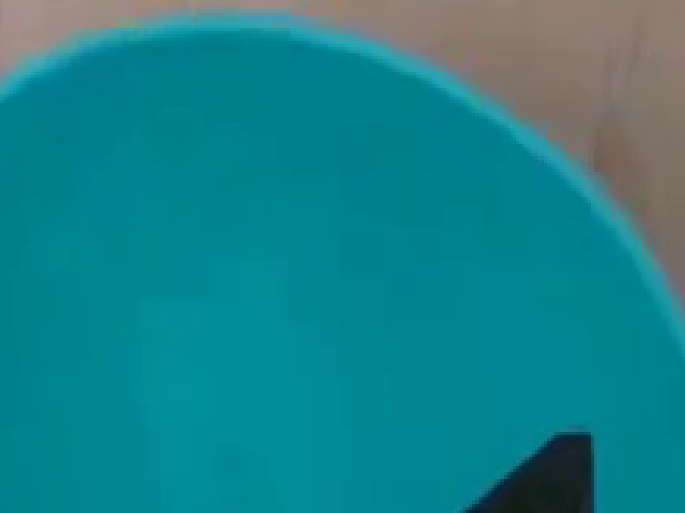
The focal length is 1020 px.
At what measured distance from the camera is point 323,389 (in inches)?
9.29

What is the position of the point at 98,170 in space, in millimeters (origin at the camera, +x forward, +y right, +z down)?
(194, -41, -15)

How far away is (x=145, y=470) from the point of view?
23.1 cm

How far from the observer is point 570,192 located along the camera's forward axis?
13.8cm

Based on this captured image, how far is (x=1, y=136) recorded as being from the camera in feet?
0.578

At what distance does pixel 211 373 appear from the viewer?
237 mm

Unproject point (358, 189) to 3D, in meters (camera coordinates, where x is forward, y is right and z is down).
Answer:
(0.213, 0.004, -0.014)

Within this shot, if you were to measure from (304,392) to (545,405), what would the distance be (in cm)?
5.7

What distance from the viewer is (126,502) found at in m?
0.227

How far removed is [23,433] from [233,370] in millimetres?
45

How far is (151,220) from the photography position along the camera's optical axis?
0.212 m

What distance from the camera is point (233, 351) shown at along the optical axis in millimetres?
236

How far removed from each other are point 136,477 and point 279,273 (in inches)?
2.06

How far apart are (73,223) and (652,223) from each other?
111 millimetres

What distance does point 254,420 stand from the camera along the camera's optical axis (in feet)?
0.787

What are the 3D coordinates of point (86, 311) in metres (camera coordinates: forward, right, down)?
(0.215, -0.048, 0.011)

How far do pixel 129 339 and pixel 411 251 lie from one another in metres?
0.061
